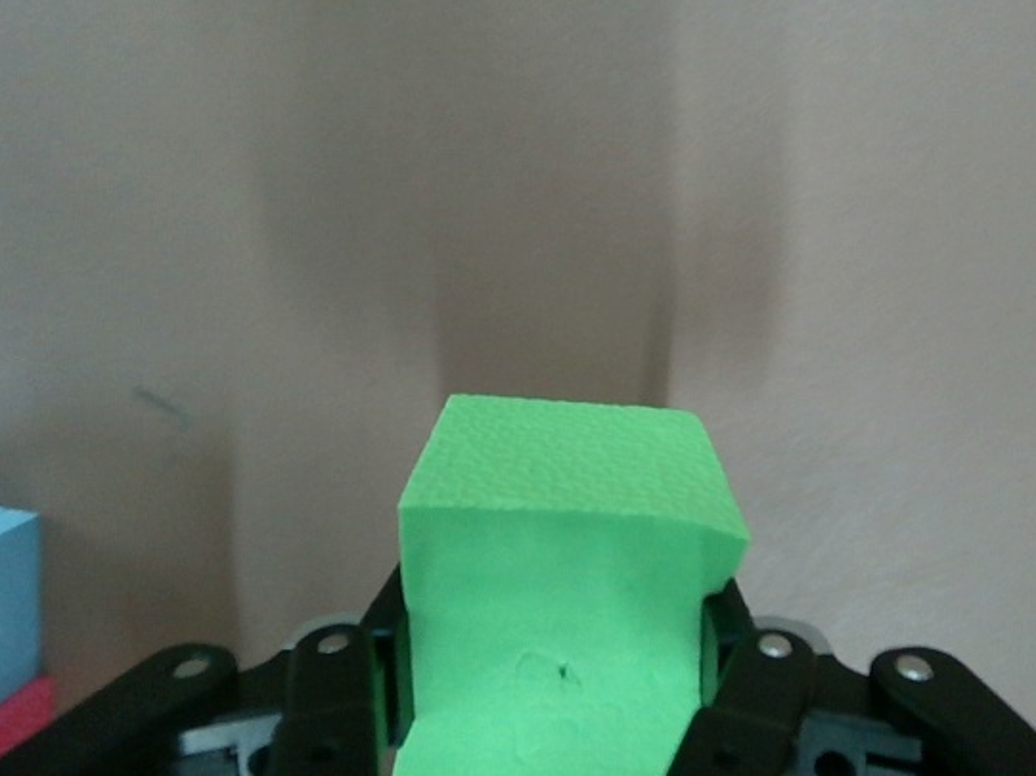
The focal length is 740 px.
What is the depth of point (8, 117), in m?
0.22
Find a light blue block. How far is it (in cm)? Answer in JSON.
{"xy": [18, 531], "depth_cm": 23.2}
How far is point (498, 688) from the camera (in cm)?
13.1
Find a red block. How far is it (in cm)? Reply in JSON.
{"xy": [25, 709], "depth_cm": 24.1}
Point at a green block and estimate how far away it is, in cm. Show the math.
Location: (571, 527)
Edge pixels: (405, 584), (715, 591)
Size in the image = sqrt((715 - 405)^2 + (591 - 584)^2) = 310 px
True size: about 5.4 cm
Depth = focal length * true size / size in the image = 740 * 5.4 / 310 = 12.9 cm
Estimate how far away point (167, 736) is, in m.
0.10
